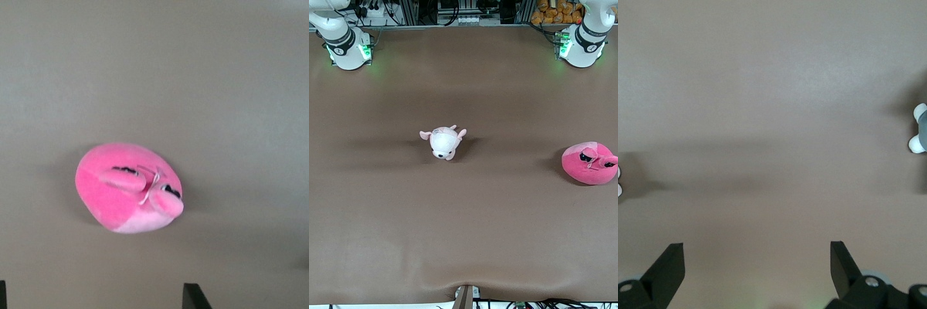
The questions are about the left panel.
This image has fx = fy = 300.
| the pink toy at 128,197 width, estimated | 169mm. |
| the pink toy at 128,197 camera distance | 436mm. |
